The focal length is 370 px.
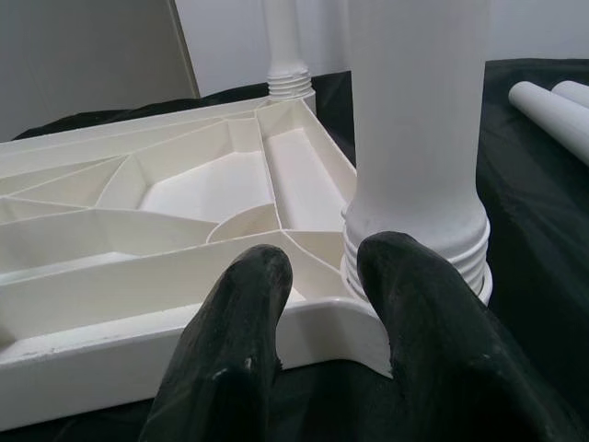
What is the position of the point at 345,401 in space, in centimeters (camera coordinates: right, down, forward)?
(1.7, 6.0, 12.1)

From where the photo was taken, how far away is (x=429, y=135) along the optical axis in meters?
0.10

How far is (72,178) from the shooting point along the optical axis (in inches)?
10.36

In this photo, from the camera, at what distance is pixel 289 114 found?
372 mm

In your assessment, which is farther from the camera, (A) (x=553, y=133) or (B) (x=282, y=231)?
(A) (x=553, y=133)

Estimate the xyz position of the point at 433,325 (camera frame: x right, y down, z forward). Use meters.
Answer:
(0.023, 0.018, 0.062)

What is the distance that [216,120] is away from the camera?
1.152 ft

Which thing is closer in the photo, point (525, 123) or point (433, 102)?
point (433, 102)

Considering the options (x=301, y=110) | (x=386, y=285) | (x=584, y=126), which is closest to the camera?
(x=386, y=285)

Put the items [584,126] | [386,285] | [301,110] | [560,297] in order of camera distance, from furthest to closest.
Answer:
[301,110] → [584,126] → [560,297] → [386,285]

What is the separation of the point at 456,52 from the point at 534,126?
0.26 metres

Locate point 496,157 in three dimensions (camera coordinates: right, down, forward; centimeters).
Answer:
(14.0, -4.1, 25.7)

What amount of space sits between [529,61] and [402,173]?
17.65 inches

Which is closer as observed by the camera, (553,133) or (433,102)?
(433,102)

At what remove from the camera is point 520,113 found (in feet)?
1.05

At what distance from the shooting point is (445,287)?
0.220ft

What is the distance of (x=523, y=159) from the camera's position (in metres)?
0.25

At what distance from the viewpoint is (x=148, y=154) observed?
11.99 inches

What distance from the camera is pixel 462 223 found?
0.357ft

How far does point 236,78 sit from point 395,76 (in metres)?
0.52

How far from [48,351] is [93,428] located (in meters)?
0.04

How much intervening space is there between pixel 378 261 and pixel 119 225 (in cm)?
16.1

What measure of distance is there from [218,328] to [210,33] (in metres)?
0.57
